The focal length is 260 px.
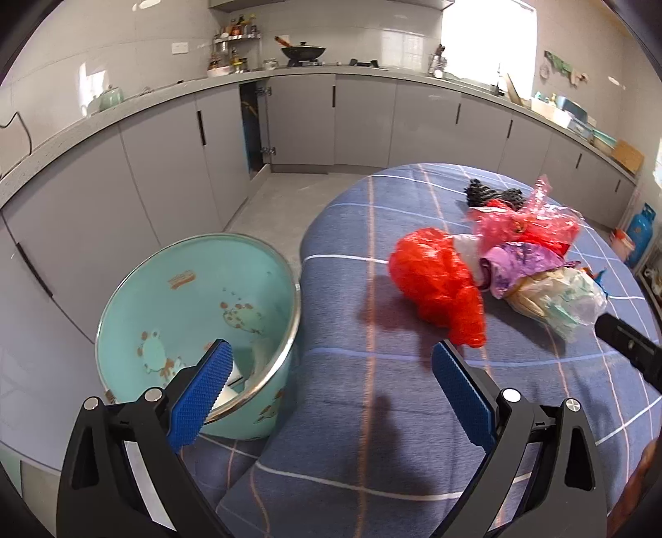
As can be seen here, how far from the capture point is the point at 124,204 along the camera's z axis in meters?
0.506

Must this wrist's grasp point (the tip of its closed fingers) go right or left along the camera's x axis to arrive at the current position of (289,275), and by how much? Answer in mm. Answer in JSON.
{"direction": "left", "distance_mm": 38}

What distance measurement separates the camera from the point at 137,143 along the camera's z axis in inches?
19.42

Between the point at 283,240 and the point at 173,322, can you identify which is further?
the point at 283,240

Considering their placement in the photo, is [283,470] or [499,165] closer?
[283,470]

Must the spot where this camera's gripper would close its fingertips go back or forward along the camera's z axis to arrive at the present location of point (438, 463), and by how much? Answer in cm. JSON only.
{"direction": "back", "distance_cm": 2.6}

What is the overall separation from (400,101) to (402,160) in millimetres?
428

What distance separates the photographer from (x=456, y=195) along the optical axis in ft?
1.094

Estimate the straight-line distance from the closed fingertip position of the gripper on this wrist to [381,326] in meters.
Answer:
0.056

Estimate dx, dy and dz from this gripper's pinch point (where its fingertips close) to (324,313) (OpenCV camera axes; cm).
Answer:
(-0.4, -0.5, 5.0)

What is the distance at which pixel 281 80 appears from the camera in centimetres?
126.3

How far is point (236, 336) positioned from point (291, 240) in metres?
0.879

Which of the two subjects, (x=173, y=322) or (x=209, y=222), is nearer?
(x=173, y=322)

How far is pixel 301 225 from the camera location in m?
1.313

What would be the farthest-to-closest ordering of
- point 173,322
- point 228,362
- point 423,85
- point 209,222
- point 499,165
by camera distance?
point 499,165 → point 423,85 → point 209,222 → point 173,322 → point 228,362

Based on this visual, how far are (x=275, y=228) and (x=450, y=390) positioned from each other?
1277mm

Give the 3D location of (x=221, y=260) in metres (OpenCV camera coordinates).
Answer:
(-0.135, -0.015, 0.295)

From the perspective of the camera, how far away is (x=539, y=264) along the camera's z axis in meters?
0.159

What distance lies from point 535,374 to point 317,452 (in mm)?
176

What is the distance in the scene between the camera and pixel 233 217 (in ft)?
4.255

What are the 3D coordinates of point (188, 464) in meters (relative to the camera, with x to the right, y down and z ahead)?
(-0.230, 0.309, 0.274)

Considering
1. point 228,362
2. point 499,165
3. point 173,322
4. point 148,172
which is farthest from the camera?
point 499,165

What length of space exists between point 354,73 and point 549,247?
158.1cm

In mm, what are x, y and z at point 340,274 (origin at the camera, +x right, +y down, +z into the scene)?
(8, 1, 209)

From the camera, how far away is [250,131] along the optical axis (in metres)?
1.511

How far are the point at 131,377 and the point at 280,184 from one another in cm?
161.4

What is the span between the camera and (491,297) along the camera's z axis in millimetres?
202
